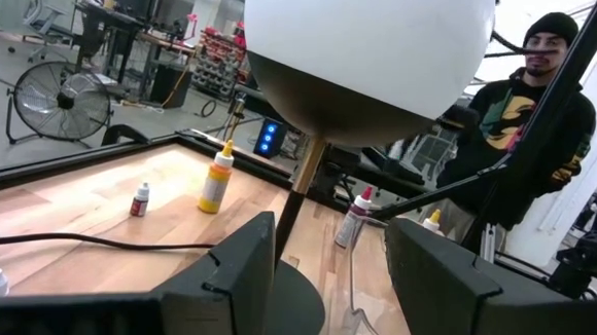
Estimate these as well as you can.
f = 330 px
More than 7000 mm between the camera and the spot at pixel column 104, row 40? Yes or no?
no
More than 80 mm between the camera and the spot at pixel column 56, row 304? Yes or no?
no
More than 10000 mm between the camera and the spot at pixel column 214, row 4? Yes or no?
no
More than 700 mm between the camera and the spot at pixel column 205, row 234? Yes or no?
no
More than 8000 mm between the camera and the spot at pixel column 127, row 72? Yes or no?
no
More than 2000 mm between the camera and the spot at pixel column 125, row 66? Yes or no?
yes
